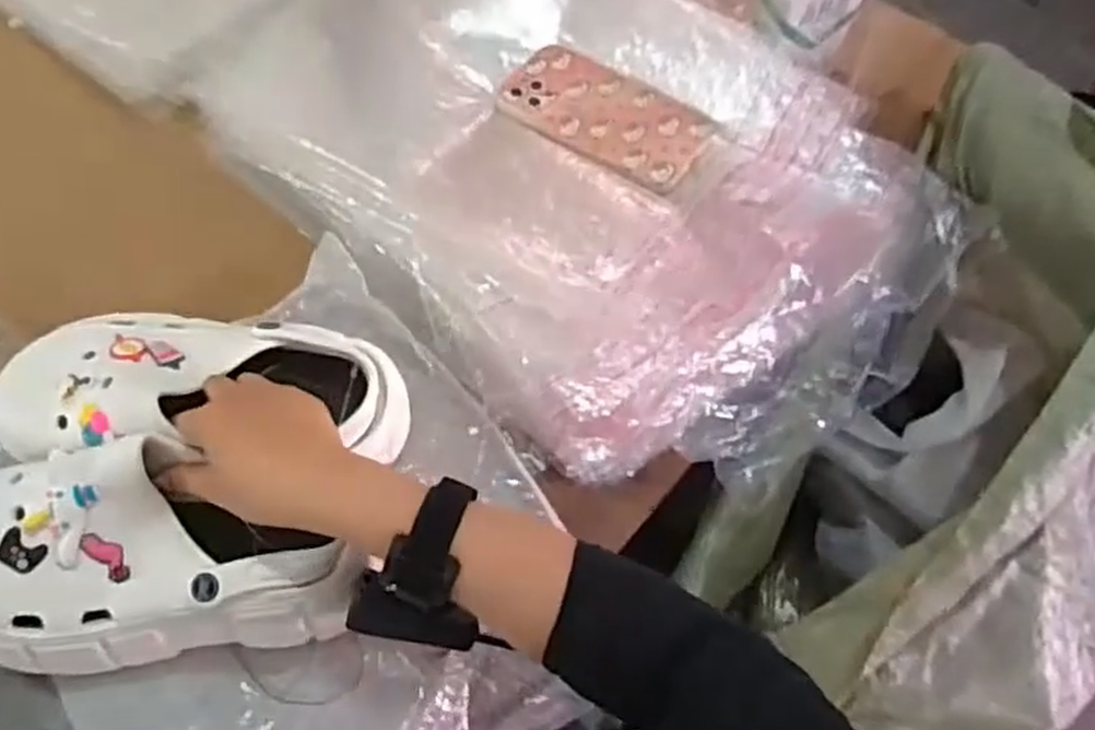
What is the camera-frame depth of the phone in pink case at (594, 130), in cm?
65.3
